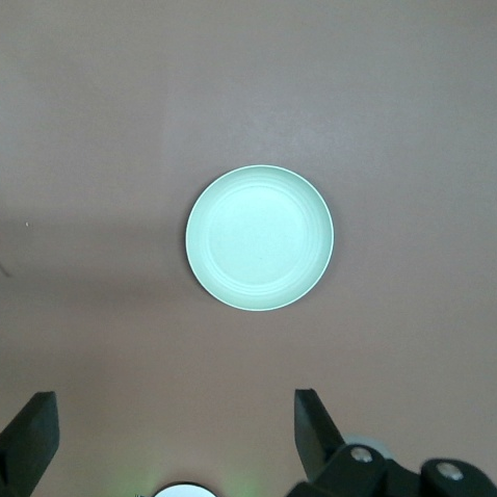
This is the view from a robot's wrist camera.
> How wide does the green plate at pixel (259, 226) measure?
About 8.7 inches, judging by the image.
